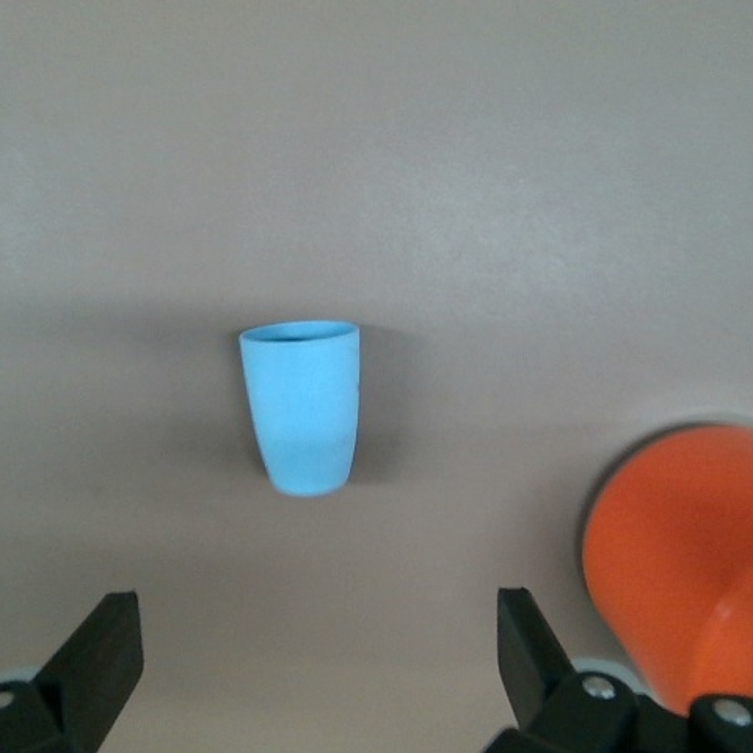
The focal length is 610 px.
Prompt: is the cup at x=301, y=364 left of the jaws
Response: yep

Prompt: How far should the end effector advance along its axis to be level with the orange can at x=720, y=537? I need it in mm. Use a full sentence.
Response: Ignoring sideways offset, the orange can at x=720, y=537 is ahead of the fingertips along the approach axis by 135 millimeters.

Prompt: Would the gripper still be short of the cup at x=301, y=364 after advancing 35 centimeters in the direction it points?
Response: nope

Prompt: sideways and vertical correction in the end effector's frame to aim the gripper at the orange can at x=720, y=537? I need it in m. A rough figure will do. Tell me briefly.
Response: The gripper should go 0.19 meters right and 0.04 meters down.

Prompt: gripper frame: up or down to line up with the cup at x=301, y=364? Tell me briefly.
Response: It's up in the gripper's frame.

